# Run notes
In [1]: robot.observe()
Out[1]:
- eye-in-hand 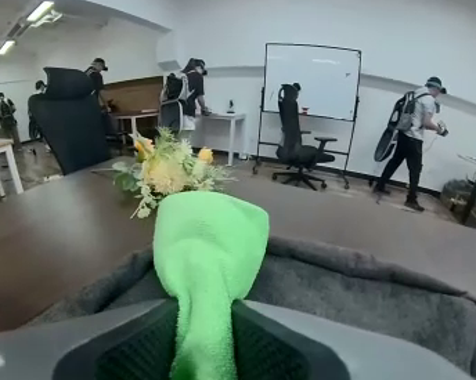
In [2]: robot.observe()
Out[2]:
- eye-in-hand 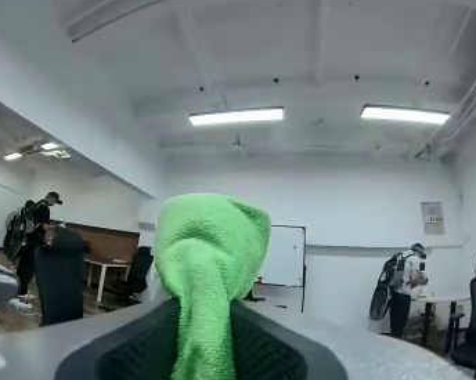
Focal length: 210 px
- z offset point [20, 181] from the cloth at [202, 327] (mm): 3950
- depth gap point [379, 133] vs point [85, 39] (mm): 1308
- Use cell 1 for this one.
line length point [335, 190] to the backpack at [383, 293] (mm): 2554
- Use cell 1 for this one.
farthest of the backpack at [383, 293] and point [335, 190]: point [335, 190]
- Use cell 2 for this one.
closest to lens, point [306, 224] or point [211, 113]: point [211, 113]
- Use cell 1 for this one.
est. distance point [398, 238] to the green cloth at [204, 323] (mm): 329
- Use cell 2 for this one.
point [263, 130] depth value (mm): 3429
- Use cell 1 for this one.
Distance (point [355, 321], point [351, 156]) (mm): 3190
